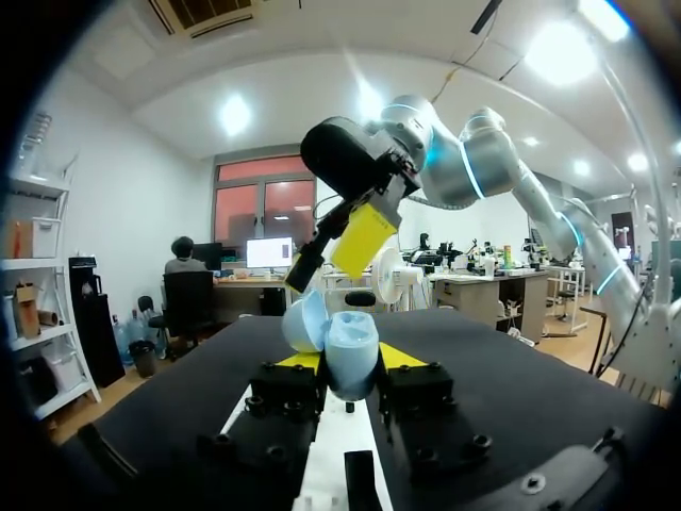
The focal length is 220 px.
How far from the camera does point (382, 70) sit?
144.0 centimetres

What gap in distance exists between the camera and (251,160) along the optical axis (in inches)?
110.90

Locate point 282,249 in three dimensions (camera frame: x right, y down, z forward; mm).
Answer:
(-735, -116, 2347)

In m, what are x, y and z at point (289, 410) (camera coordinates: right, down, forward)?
(-0.022, 0.055, 0.066)

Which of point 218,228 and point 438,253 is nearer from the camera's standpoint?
point 438,253

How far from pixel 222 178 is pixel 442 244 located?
10.319 feet

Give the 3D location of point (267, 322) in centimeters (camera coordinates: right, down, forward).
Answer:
(-24.3, 18.1, 61.0)

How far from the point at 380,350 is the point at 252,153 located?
11.193 feet

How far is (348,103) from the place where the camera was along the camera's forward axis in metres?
1.944

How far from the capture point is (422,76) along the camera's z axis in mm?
1458

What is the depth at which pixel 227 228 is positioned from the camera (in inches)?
112.81

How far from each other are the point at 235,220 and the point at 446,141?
10.400ft

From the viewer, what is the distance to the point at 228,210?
2.873m

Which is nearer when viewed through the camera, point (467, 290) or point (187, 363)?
point (187, 363)

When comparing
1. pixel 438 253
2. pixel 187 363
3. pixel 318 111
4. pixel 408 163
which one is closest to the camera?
pixel 408 163

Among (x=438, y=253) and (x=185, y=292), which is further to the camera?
(x=438, y=253)

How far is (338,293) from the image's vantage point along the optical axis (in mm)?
2404

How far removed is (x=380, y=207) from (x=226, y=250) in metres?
3.060

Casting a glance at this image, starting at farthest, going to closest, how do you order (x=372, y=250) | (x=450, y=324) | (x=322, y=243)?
1. (x=450, y=324)
2. (x=322, y=243)
3. (x=372, y=250)

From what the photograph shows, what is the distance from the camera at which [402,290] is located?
4.051 ft

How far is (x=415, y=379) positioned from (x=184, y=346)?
7.882 feet

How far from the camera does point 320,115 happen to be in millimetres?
2140

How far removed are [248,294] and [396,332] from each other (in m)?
2.394
